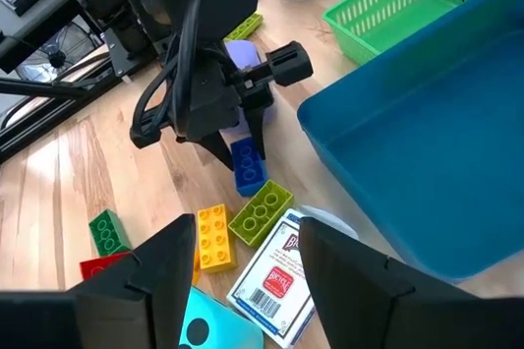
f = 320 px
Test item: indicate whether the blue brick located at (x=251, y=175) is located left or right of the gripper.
right
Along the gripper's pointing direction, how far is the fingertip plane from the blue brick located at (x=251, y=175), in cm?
22.5
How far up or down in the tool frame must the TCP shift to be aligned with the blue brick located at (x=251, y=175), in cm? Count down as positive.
6.8
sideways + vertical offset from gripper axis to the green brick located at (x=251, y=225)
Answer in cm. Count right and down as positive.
[2.2, 10.4]
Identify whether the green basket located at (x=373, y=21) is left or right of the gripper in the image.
right
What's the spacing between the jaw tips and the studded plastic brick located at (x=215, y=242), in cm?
21.1
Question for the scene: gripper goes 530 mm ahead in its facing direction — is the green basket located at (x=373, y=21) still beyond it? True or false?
false
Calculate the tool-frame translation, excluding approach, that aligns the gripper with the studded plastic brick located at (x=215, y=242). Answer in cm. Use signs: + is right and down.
[-1.3, 11.9]
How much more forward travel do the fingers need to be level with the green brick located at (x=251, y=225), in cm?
18.2
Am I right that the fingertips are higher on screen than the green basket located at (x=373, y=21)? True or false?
false
